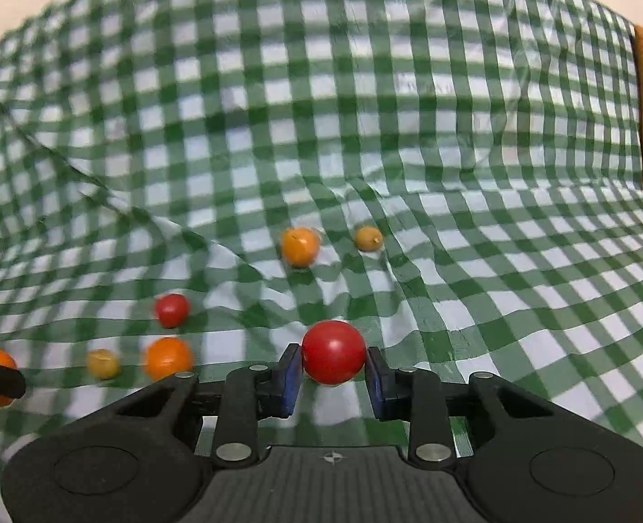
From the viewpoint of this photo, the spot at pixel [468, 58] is 41.3 cm away.
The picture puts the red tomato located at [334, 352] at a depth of 12.4 cm.
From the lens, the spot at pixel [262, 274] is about 31.5 cm away.
